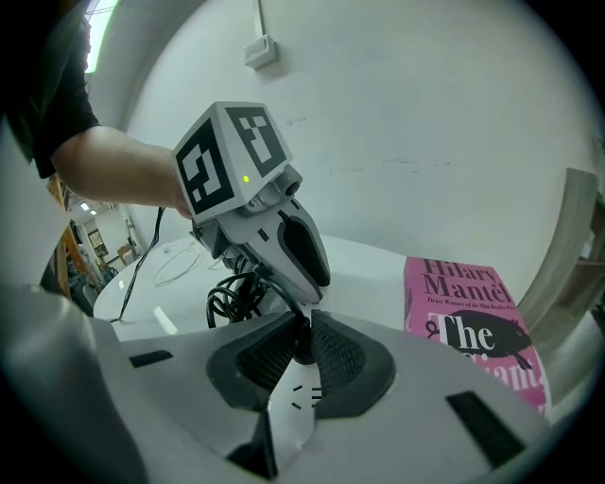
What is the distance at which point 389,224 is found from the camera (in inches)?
13.63

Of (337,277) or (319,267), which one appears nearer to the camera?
(319,267)

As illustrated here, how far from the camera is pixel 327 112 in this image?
279 millimetres

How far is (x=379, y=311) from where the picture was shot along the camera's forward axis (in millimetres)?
161

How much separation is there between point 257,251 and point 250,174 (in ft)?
0.194

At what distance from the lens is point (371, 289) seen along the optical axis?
0.645ft

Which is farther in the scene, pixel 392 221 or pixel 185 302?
pixel 392 221

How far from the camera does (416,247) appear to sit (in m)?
0.339

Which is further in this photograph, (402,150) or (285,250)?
(402,150)

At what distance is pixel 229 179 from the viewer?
74 mm

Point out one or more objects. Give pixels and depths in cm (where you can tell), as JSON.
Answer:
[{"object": "black cord", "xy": [236, 293]}, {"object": "black plug", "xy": [299, 331], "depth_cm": 10.6}, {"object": "strip", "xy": [289, 412]}]

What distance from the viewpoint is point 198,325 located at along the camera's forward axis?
0.172 metres

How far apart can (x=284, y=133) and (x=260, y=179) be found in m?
0.361

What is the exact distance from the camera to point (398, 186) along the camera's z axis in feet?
0.980

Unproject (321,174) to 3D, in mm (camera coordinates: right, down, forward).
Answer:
(49, -180, 358)

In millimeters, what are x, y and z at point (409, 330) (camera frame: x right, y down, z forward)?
(107, 89, 110)

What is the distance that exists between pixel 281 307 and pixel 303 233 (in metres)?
0.113

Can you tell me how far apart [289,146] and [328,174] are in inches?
5.36
